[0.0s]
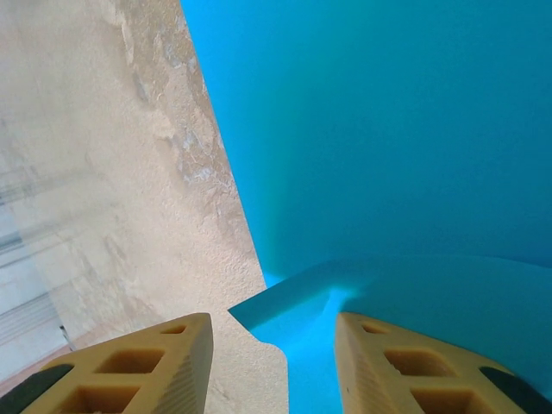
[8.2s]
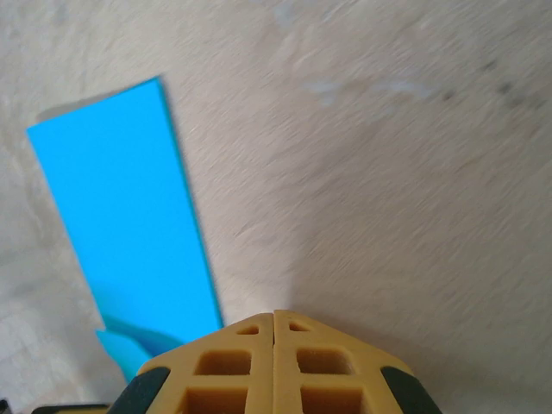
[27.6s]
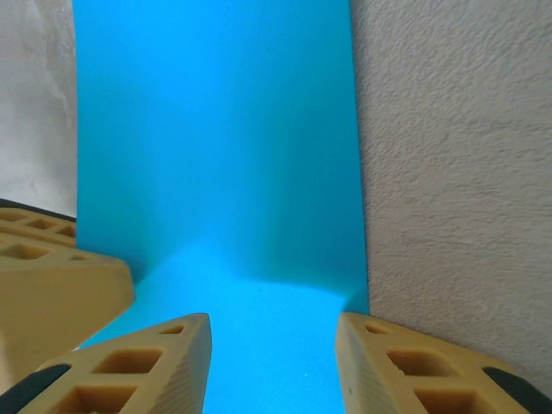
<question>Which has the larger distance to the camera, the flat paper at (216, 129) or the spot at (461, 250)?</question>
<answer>the flat paper at (216, 129)</answer>
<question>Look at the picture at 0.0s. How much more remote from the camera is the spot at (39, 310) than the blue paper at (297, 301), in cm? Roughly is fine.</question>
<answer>49 cm</answer>
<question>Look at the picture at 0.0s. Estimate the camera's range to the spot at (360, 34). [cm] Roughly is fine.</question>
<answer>6 cm</answer>
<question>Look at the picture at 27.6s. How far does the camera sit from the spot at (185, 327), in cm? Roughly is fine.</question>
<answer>8 cm</answer>
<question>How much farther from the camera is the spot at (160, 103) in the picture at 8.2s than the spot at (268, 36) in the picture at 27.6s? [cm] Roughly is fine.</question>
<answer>3 cm</answer>
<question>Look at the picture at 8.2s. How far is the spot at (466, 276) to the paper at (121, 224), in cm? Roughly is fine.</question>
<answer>13 cm</answer>
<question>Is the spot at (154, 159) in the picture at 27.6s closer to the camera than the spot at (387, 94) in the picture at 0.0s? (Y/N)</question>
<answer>N</answer>
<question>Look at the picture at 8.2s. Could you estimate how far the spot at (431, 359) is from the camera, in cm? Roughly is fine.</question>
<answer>8 cm</answer>
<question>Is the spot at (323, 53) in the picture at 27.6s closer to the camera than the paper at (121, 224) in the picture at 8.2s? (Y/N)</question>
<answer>Y</answer>
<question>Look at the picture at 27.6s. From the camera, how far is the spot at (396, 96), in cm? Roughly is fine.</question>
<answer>6 cm</answer>
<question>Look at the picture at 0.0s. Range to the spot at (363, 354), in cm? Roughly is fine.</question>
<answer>7 cm</answer>
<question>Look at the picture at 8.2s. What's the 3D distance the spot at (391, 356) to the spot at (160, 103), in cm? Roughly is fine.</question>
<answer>9 cm</answer>
